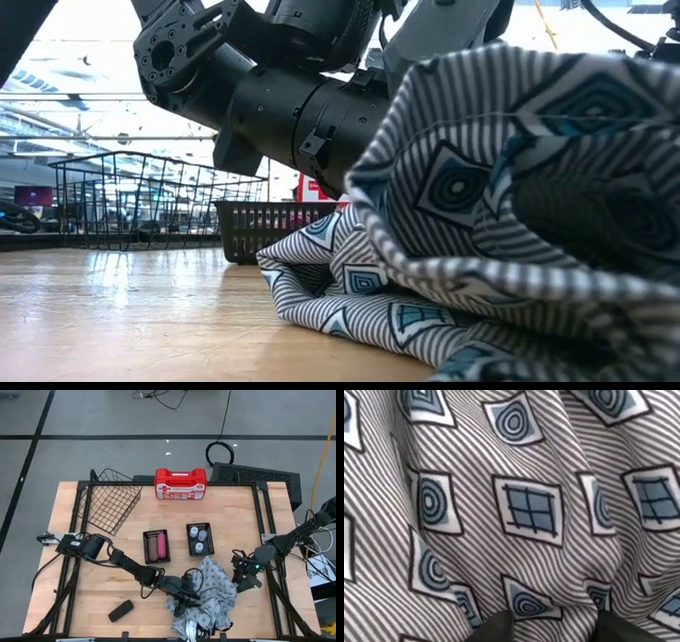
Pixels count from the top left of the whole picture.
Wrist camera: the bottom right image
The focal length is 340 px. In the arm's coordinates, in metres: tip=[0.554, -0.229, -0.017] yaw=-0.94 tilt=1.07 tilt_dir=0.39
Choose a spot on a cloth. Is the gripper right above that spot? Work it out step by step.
Cloth: at (530, 507)
Where the gripper would land: (553, 620)
Error right in the picture ≈ -0.016 m
Error up in the picture ≈ 0.029 m
Picture right, in the arm's axes = (cos(yaw), sin(yaw)) = (cos(-0.94), sin(-0.94)) = (0.590, -0.808)
Picture up, in the arm's axes = (-sin(yaw), cos(yaw)) = (0.808, 0.590)
Move = error right * picture right + error up * picture up = -0.016 * (0.590, -0.808) + 0.029 * (0.808, 0.590) = (0.014, 0.030) m
New position = tip + move = (0.554, -0.229) + (0.014, 0.030) = (0.568, -0.199) m
Distance to move = sqrt(0.014^2 + 0.030^2) = 0.033 m
Lined up (within 0.02 m)? 0.033 >= 0.02, so no
